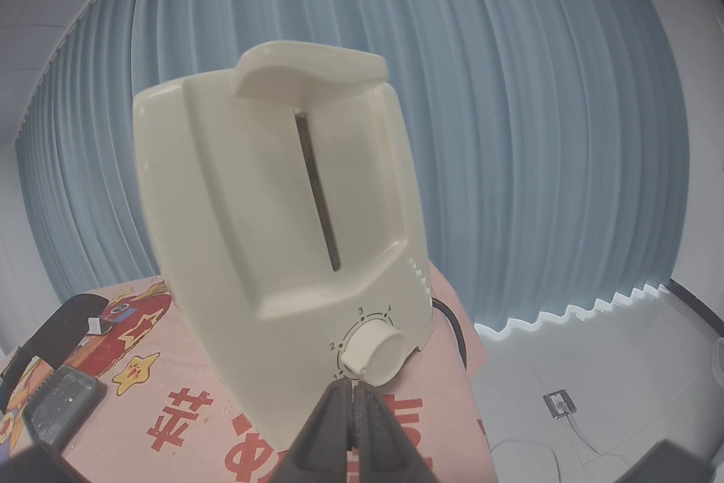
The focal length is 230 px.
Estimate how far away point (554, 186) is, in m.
0.706
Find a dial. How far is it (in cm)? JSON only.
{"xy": [369, 347], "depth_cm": 8.9}
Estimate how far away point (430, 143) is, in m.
0.722
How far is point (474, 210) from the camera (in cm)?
80.5
